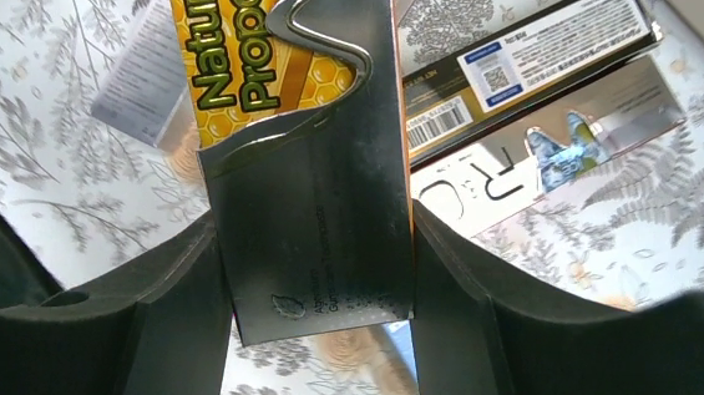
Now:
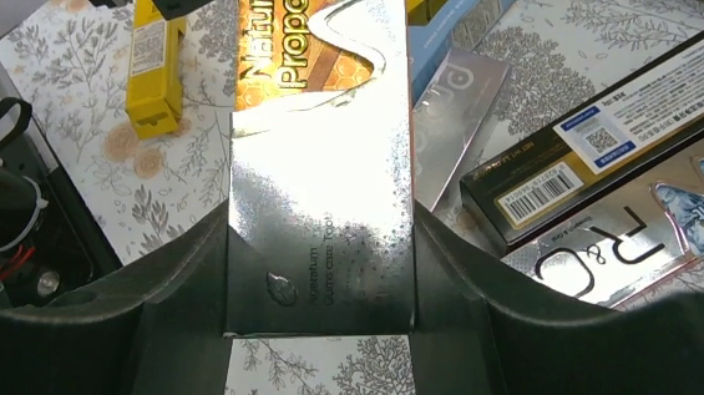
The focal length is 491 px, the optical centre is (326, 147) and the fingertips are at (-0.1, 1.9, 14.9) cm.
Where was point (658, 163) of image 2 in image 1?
[536, 110]
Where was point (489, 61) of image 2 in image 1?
out of view
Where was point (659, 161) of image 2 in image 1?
[538, 107]
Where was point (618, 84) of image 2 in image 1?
[523, 22]
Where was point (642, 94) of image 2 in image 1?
[540, 37]
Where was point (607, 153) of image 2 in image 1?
[498, 93]
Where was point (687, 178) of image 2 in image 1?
[554, 127]
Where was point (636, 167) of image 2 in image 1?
[518, 110]
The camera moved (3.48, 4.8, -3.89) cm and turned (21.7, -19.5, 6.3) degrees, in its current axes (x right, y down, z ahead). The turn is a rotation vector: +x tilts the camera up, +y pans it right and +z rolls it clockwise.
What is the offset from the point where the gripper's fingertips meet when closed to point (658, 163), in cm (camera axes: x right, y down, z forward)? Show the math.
In image 1: (536, 110)
Lens distortion: small
Corrected for the turn = (536, 110) rotated by (-21.7, 19.5, -6.3) degrees = (799, 276)
Disparity in x = 799 − 658 = 141 px
Pixels from centre = 799 − 326 = 473 px
Depth = (focal length × move right − pixels from centre × move ahead) ÷ disparity = (491 × 3.48 − 473 × (-3.89)) ÷ 141 = (1708.68 − (-1839.97)) ÷ 141 = 3548.65 ÷ 141 = 25.2 cm
Right of the camera ≈ 17.2 cm
Down from the camera ≈ 0.8 cm
Offset = (right, down, depth) − fingertips = (17.2, 0.8, 25.2) − (-0.1, 1.9, 14.9) = (17.3, -1.1, 10.3) cm
Is that point where the fingertips would close? no
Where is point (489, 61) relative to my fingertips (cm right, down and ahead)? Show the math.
In image 1: out of view, so can't triangulate
Depth ≈ 31.8 cm
Right of the camera = (x − centre x) × depth ÷ focal length = (489 − 326) × 31.8 ÷ 491 = 10.6 cm
Down from the camera = (y − centre y) × depth ÷ focal length = (61 − 147) × 31.8 ÷ 491 = -5.6 cm
Offset = (right, down, depth) − fingertips = (10.6, -5.6, 31.8) − (-0.1, 1.9, 14.9) = (10.7, -7.5, 16.9) cm
Is that point where the fingertips would close? no
